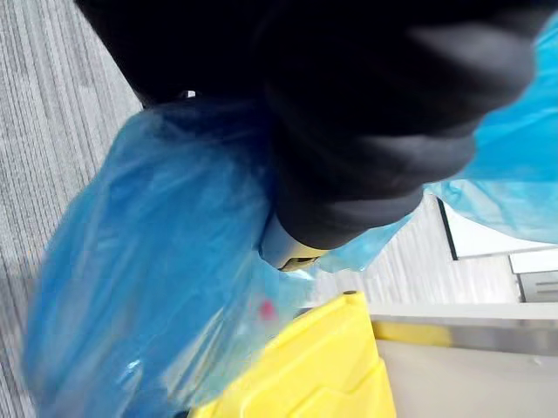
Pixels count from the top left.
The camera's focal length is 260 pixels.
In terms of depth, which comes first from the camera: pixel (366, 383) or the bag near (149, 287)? The bag near (149, 287)
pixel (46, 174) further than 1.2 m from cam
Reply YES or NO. NO
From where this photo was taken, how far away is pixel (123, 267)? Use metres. Approximately 0.091 m
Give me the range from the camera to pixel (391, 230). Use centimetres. Approximately 12.9 cm
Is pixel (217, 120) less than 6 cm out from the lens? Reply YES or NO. NO
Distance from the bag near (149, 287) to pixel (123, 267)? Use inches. Approximately 0.4 in
